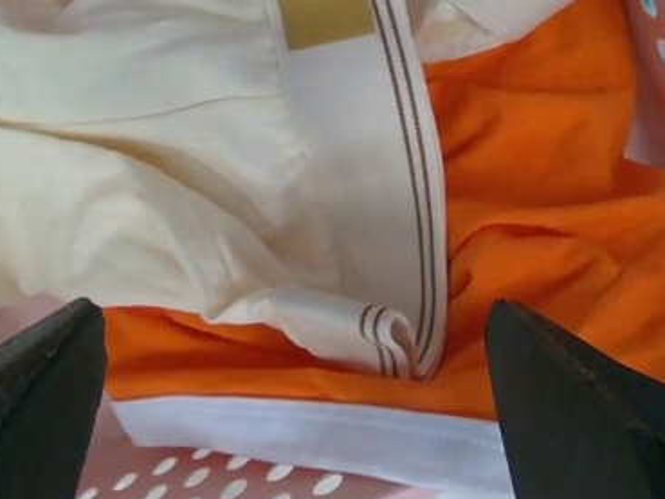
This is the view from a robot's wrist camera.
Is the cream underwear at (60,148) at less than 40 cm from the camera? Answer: Yes
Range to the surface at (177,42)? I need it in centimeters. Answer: 19.6
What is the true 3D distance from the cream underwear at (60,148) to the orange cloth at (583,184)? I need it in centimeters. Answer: 14.5
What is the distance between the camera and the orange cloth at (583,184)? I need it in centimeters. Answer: 21.6
